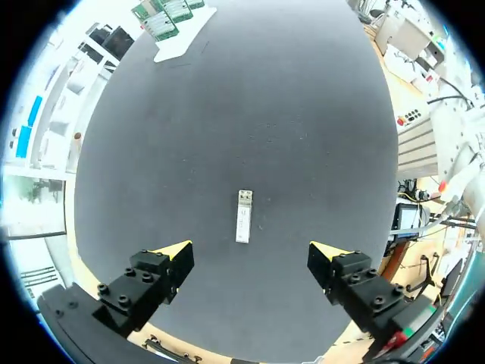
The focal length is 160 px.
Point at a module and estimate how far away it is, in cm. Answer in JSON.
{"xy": [242, 216], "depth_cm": 16.5}
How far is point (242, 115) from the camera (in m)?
0.180
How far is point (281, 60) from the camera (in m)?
0.181
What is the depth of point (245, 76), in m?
0.185
